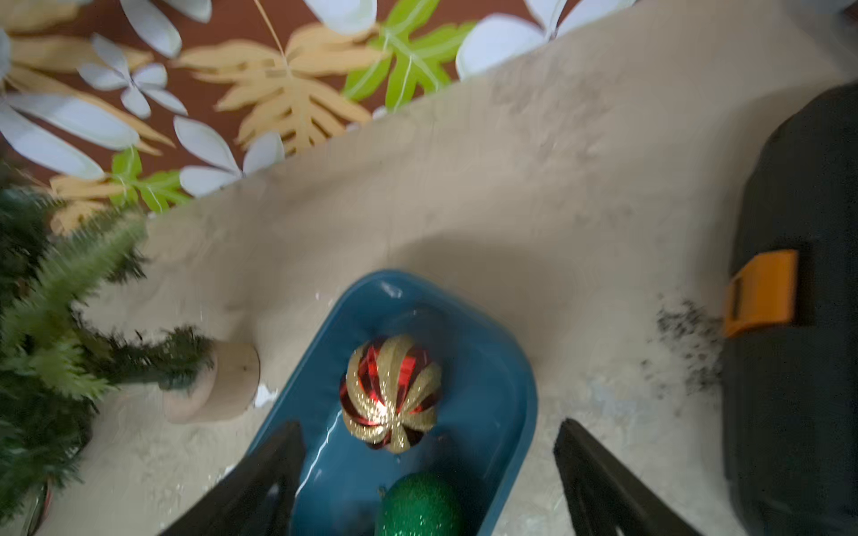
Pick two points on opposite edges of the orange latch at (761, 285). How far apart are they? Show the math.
Physical size ≈ 3.8 cm
Edge pixels: (759, 327), (763, 253)
Size in pixels = √((763 - 759)² + (327 - 253)²) = 74 px
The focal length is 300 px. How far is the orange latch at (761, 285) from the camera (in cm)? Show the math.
Distance from the camera = focal length × physical size / size in pixels = 300 × 3.8 / 74 = 15.4 cm
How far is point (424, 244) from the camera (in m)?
0.312
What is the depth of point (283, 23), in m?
0.332
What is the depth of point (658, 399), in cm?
19.8
